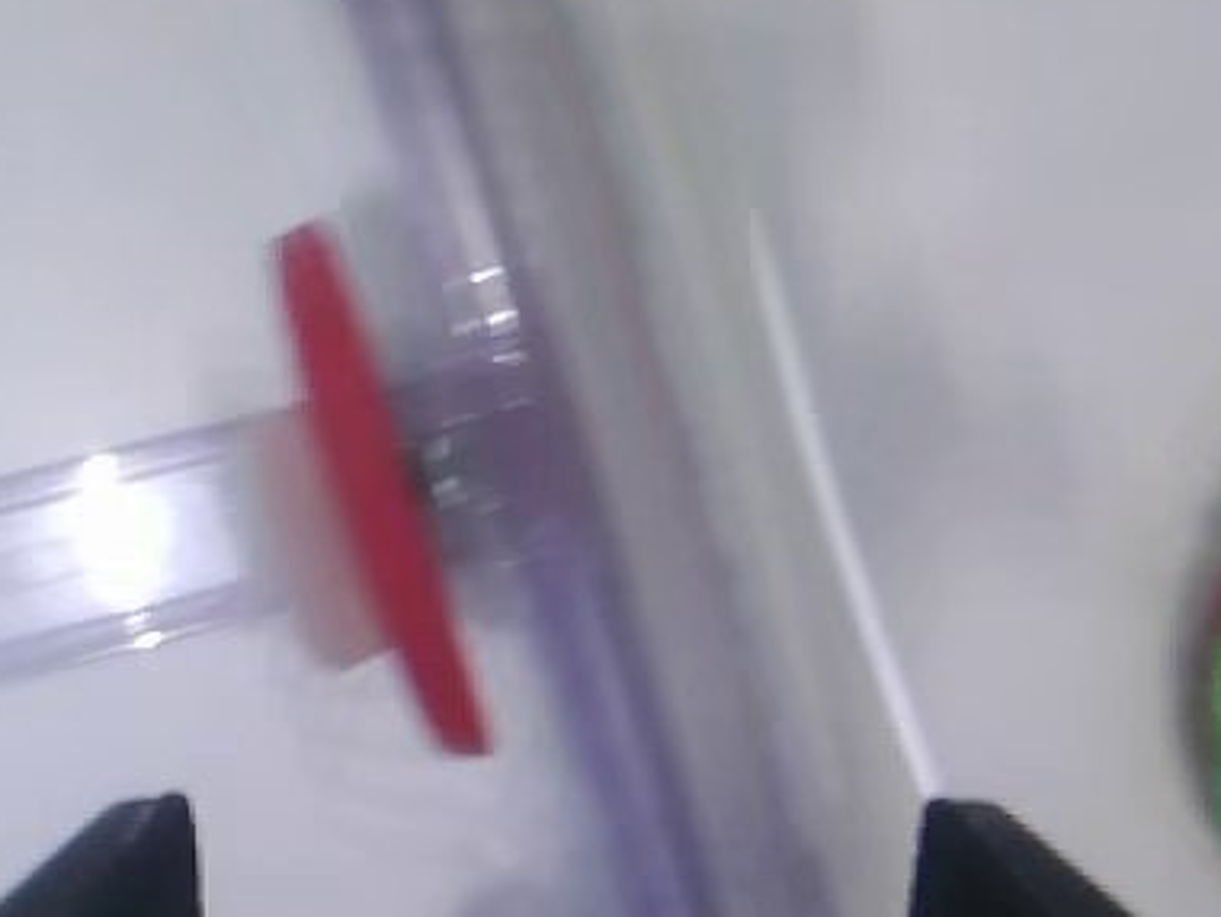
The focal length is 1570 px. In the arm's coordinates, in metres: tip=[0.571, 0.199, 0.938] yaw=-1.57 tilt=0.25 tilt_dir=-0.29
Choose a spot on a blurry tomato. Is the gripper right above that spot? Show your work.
Blurry tomato: pixel (382, 492)
Going straight down, the gripper lands at: (482, 535)
Error right in the image: about -0.015 m
Error up in the image: about 0.018 m
Image right, in the arm's axes = (cos(yaw), sin(yaw)) = (cos(-1.57), sin(-1.57)) = (0.001, -1.000)
Image up, in the arm's axes = (-sin(yaw), cos(yaw)) = (1.000, 0.001)
Move = error right * image right + error up * image up = -0.015 * (0.001, -1.000) + 0.018 * (1.000, 0.001) = (0.018, 0.015) m
Target = tip + move = (0.571, 0.199) + (0.018, 0.015) = (0.589, 0.214) m
Distance to move = sqrt(0.018^2 + 0.015^2) = 0.023 m
Lined up (within 0.02 m)? 0.023 >= 0.02, so no
